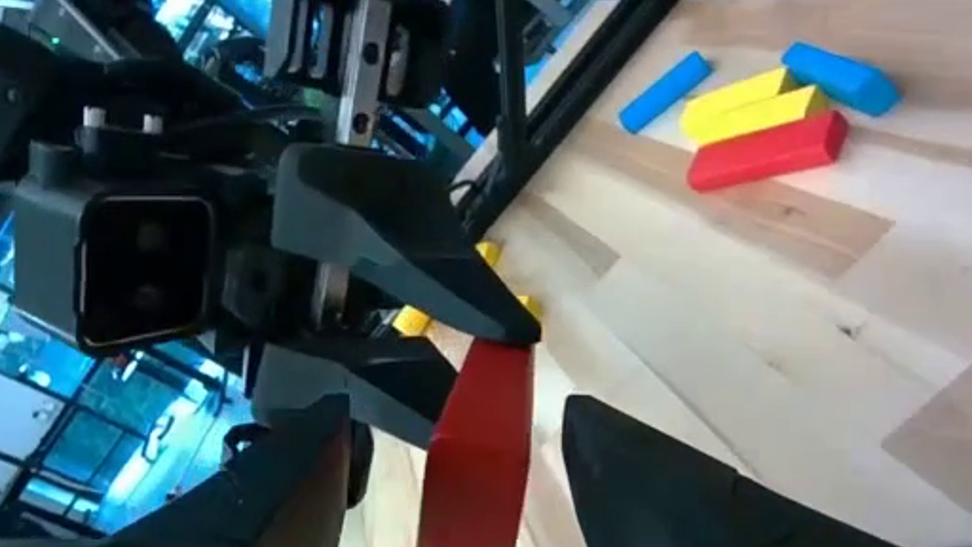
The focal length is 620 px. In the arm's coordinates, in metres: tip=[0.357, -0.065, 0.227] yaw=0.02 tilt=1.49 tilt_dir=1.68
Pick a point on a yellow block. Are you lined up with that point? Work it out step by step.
Yellow block: at (802, 103)
Spot straight below the gripper: (457, 417)
Error right in the image ~ 0.153 m
Error up in the image ~ 0.291 m
Image right, in the arm's axes = (cos(yaw), sin(yaw)) = (cos(0.02), sin(0.02)) = (1.000, 0.020)
Image up, in the arm's axes = (-sin(yaw), cos(yaw)) = (-0.020, 1.000)
Move = error right * image right + error up * image up = 0.153 * (1.000, 0.020) + 0.291 * (-0.020, 1.000) = (0.147, 0.294) m
Goal = tip + move = (0.357, -0.065) + (0.147, 0.294) = (0.504, 0.229) m
Distance to move = sqrt(0.147**2 + 0.294**2) = 0.329 m
Lined up (within 0.02 m)? 0.329 >= 0.02, so no
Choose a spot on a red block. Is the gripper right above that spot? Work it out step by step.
Red block: at (798, 145)
Spot straight below the gripper: (457, 417)
Error right in the image ~ 0.130 m
Error up in the image ~ 0.265 m
Image right, in the arm's axes = (cos(yaw), sin(yaw)) = (cos(0.02), sin(0.02)) = (1.000, 0.020)
Image up, in the arm's axes = (-sin(yaw), cos(yaw)) = (-0.020, 1.000)
Move = error right * image right + error up * image up = 0.130 * (1.000, 0.020) + 0.265 * (-0.020, 1.000) = (0.125, 0.268) m
Goal = tip + move = (0.357, -0.065) + (0.125, 0.268) = (0.482, 0.203) m
Distance to move = sqrt(0.125**2 + 0.268**2) = 0.296 m
Lined up (within 0.02 m)? 0.296 >= 0.02, so no
